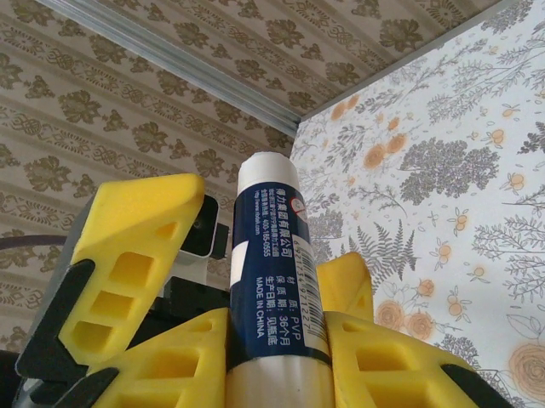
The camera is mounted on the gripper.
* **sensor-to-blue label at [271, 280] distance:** 8.3 cm
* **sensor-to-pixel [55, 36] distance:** 62.3 cm
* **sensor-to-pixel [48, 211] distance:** 59.0 cm
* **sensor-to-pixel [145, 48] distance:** 68.7 cm
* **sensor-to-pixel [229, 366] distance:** 7.4 cm
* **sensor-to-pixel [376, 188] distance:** 47.5 cm
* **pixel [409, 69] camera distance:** 50.7 cm
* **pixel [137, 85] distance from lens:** 68.8 cm
